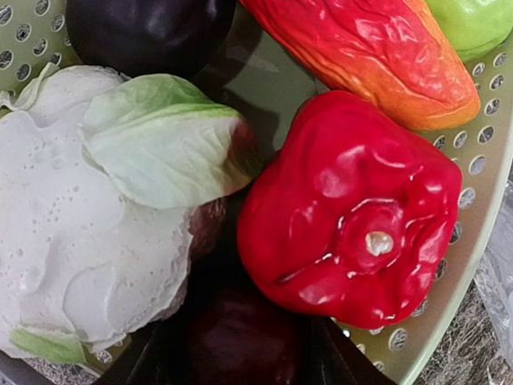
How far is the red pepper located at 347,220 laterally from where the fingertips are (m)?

0.028 m right

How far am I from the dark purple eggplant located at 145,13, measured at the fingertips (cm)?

About 11.6 cm

